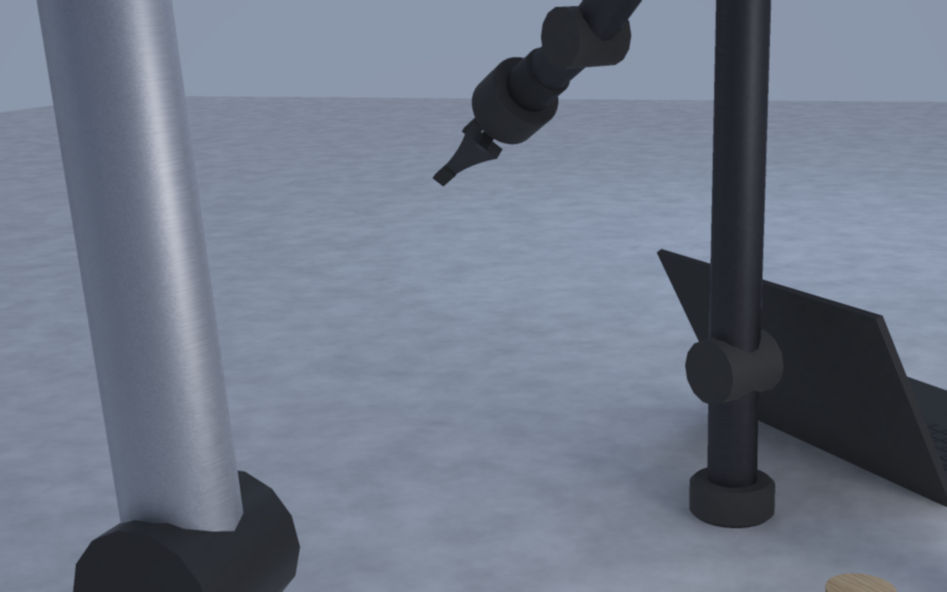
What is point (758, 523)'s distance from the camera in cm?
119.1

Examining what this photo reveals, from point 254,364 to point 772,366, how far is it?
0.830m

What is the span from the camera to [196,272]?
0.786m

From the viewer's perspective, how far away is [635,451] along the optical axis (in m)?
1.395

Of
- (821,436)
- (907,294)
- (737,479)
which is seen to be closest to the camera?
(737,479)

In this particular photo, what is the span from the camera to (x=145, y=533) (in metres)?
0.783

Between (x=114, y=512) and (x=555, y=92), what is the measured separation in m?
0.619

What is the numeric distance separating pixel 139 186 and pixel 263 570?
0.263m

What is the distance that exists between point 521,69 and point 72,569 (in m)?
0.659

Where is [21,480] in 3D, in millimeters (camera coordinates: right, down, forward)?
(-485, 198, 1369)

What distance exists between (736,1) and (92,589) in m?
0.698

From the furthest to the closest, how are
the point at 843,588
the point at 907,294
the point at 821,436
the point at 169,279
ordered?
the point at 907,294 > the point at 821,436 > the point at 843,588 > the point at 169,279

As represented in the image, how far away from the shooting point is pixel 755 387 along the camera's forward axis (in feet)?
3.853

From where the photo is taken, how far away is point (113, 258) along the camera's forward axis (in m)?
0.762

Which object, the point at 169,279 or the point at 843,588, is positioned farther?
the point at 843,588

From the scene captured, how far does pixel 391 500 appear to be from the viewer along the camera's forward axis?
1283 millimetres

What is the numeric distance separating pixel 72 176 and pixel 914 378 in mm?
1180

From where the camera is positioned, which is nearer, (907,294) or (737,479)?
(737,479)

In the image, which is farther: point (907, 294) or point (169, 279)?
point (907, 294)

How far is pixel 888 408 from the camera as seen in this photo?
1206 mm

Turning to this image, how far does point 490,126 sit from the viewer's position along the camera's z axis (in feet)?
4.536

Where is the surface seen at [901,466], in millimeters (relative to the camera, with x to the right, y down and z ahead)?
(420, 167, 1253)

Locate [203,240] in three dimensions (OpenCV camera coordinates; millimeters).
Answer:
(-169, -34, 797)
